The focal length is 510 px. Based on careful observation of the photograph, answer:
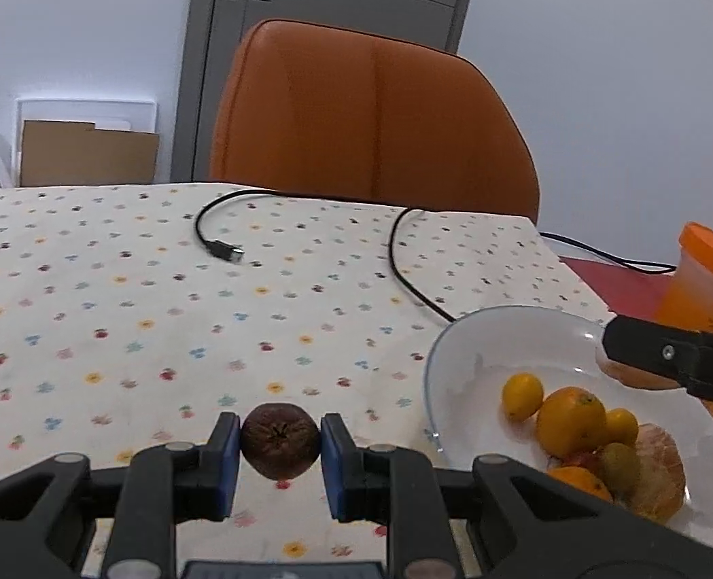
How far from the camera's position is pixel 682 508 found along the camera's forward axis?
217 mm

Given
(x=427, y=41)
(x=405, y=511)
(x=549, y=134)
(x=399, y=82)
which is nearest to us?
(x=405, y=511)

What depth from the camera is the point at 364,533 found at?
181 mm

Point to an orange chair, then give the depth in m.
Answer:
[372, 123], 0.593 m

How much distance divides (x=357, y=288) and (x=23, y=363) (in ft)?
0.69

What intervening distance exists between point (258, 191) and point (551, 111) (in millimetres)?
1031

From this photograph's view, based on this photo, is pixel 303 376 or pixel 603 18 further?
pixel 603 18

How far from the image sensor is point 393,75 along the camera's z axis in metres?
0.59

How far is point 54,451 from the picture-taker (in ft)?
0.56

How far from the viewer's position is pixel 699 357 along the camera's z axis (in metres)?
0.14

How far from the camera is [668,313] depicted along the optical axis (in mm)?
395

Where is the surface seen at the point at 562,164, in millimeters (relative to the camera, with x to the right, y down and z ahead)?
(514, -305, 1152)

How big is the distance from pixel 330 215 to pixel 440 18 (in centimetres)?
138.9

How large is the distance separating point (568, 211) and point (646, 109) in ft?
1.08

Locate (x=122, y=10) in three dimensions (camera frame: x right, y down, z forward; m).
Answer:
(-0.650, -0.827, 1.196)

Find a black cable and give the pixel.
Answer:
(221, 249)

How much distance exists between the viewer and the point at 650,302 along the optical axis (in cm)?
47.5

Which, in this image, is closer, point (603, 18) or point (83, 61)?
point (603, 18)

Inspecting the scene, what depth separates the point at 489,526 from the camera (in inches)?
3.23
